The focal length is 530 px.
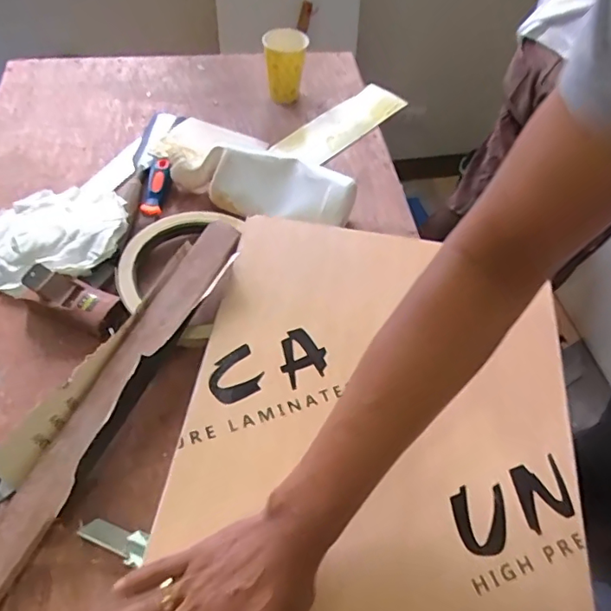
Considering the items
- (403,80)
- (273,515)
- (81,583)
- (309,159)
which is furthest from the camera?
(403,80)

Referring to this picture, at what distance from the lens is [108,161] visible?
769mm

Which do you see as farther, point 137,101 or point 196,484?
point 137,101

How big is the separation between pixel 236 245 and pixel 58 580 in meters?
0.375

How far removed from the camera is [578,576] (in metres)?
0.439

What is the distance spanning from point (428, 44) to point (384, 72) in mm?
153

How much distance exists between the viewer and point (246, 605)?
1.222ft

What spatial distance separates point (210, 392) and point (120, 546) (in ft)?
0.504

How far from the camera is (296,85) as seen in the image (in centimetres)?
85.0

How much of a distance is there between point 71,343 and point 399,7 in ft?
3.925

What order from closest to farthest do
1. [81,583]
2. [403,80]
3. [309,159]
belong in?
[81,583] → [309,159] → [403,80]

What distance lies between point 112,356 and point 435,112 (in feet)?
4.750

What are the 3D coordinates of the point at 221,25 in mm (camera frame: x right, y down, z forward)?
(-179, -600, 1135)

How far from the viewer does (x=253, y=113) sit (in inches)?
32.89

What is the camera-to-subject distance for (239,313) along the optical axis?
0.561 meters

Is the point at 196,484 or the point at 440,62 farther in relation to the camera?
the point at 440,62

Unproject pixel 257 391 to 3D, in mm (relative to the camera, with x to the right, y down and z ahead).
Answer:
(-47, 85, 516)

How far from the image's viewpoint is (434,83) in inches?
62.37

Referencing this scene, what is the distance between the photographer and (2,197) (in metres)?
0.697

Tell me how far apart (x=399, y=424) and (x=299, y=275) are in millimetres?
256

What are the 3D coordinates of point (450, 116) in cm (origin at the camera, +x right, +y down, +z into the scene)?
(46.2, -60.3, 169.8)

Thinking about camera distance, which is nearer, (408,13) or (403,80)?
(408,13)

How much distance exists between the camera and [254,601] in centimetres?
37.3
